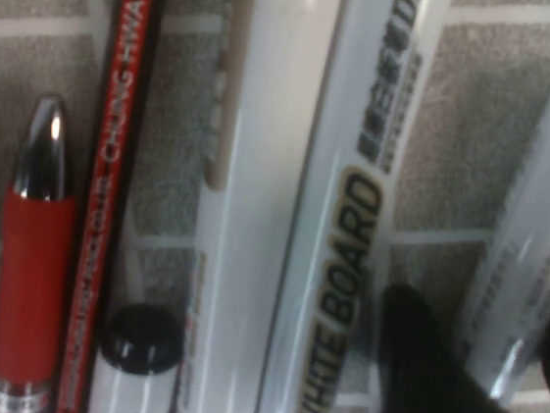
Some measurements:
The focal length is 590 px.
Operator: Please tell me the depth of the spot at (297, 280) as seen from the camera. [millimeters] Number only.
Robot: 104
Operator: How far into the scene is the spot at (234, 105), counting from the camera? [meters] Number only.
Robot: 0.093
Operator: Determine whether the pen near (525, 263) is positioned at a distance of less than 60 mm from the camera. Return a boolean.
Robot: False
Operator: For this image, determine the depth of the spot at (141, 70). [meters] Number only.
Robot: 0.097
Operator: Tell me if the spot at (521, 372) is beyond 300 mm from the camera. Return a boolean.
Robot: False
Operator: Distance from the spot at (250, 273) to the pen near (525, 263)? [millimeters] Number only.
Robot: 48
